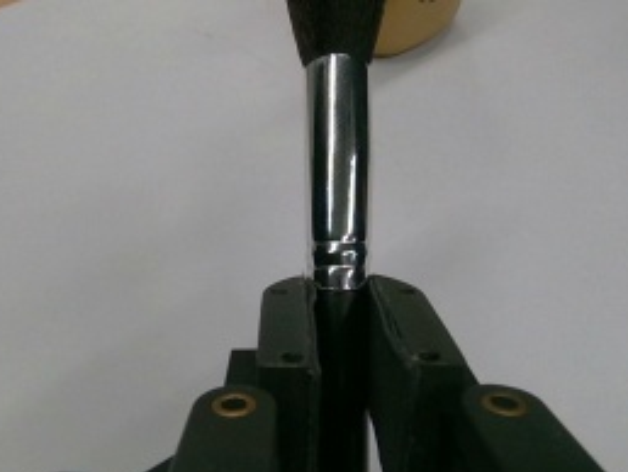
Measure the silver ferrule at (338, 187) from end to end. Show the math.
Actual size ≈ 3.9 cm
Opposite edges: (337, 54), (340, 288)
Size in the image = sqrt((340 - 337)^2 + (288 - 54)^2) = 234 px
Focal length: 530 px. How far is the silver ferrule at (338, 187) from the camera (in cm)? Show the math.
Distance from the camera = focal length * actual size / size in the image = 530 * 3.9 / 234 = 8.8 cm
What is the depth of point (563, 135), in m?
0.251
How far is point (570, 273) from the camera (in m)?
0.208
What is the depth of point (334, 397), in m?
0.087
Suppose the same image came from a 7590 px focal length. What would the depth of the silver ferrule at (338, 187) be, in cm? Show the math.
Distance from the camera = focal length * actual size / size in the image = 7590 * 3.9 / 234 = 126.5 cm
